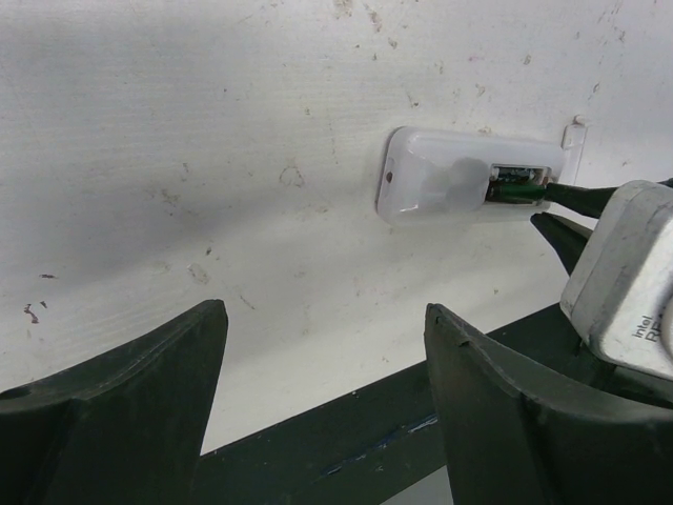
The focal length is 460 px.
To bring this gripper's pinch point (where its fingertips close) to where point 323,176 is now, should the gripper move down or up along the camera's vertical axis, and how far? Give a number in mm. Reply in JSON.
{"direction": "up", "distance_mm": 54}

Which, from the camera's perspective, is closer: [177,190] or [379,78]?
[177,190]

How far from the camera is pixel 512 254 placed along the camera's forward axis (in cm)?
32.2

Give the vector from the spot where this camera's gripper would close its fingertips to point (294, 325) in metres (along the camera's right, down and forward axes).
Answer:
(-0.018, 0.020, 0.091)

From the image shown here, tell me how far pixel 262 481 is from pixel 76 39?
0.247 metres

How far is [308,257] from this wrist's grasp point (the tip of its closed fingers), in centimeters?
8.0

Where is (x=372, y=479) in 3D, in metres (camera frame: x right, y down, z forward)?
(0.027, 0.170, 0.338)

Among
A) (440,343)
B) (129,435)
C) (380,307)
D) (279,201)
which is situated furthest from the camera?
(380,307)

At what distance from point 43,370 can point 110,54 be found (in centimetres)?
12.3

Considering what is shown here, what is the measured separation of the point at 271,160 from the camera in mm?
195

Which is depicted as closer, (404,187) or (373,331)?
(404,187)

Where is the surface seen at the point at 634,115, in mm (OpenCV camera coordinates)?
(222, -102, 334)

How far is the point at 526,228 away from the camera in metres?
0.318

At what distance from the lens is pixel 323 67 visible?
0.628ft

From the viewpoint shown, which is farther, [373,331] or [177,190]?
[373,331]

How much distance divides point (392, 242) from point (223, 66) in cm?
12.8

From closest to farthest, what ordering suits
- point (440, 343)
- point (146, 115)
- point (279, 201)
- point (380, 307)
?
point (440, 343)
point (146, 115)
point (279, 201)
point (380, 307)

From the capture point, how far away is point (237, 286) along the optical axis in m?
0.211

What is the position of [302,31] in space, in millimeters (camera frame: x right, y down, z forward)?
(-13, -88, 180)

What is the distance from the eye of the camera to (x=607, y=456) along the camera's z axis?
0.156 feet

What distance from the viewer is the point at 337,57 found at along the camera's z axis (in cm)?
19.2

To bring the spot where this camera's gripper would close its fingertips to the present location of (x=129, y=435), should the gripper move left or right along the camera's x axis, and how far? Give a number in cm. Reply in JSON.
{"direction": "left", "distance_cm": 3.4}

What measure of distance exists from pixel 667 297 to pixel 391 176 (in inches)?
5.61

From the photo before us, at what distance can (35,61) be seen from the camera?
0.140 m

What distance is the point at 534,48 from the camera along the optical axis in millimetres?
253

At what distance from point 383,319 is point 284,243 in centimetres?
9.1

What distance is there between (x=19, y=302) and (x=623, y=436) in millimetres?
187
